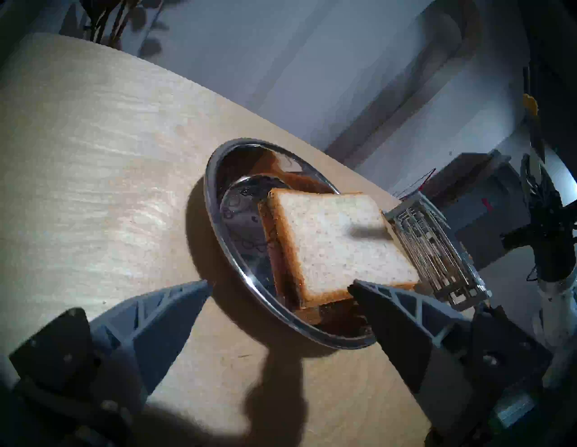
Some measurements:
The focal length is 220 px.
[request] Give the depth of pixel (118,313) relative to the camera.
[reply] Estimated at 6.6 cm.
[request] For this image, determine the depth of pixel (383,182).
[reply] Around 268.4 cm.
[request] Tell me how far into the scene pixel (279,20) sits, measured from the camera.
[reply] Somewhere near 118.3 cm.
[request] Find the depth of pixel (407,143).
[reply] I'd estimate 220.1 cm.
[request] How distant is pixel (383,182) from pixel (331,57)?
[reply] It comes to 176.7 cm.
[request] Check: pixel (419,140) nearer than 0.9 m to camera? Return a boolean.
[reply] false
